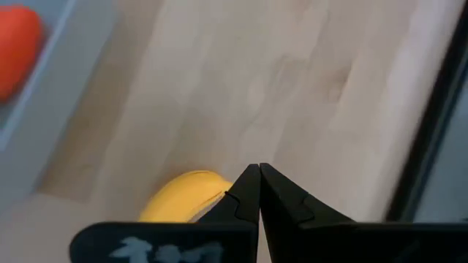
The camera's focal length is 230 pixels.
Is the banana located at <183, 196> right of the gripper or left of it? Left
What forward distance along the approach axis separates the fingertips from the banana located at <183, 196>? 0.063 metres
